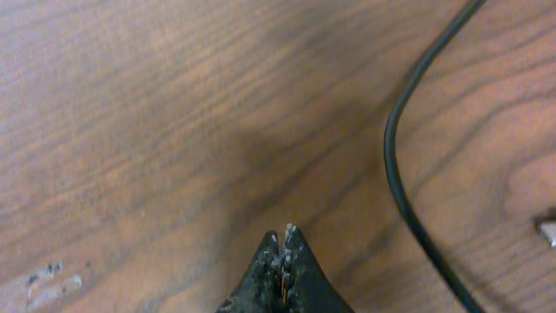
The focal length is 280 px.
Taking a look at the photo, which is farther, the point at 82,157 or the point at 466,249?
the point at 82,157

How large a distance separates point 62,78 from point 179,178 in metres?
0.10

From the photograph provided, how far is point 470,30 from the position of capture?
0.14 m

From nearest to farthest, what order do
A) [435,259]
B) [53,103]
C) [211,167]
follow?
[435,259] < [211,167] < [53,103]

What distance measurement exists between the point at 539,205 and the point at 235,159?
0.13m

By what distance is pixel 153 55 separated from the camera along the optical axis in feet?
0.52

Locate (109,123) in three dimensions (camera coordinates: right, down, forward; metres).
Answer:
(-0.088, -0.017, 0.149)

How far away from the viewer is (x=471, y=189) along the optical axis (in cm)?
12.1

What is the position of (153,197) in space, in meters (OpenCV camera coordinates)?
(-0.059, 0.021, 0.136)

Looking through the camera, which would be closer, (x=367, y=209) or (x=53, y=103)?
(x=367, y=209)

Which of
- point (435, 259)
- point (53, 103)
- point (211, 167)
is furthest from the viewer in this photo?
point (53, 103)

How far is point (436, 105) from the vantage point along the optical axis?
132mm

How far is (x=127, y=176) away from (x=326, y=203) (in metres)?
0.10

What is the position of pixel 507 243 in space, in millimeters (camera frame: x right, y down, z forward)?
(95, 36, 114)

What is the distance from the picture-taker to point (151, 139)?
14.4 cm

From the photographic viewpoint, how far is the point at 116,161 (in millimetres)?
143

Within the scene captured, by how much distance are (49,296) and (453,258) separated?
0.588ft

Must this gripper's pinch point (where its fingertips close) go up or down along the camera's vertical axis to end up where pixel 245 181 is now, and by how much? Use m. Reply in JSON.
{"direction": "up", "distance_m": 0.023}

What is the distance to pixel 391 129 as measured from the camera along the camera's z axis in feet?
0.43

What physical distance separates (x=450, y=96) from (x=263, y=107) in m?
0.09

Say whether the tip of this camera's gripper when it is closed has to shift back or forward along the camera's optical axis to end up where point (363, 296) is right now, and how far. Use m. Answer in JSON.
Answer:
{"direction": "forward", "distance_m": 0.019}

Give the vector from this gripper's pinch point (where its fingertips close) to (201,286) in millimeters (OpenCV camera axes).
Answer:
(-32, 22, 28)

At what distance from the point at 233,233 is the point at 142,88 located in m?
0.09

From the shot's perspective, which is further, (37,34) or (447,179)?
(37,34)

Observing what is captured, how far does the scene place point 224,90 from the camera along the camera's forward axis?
147 mm

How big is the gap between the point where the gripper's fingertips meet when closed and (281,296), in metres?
0.03

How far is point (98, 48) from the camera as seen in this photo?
0.536ft
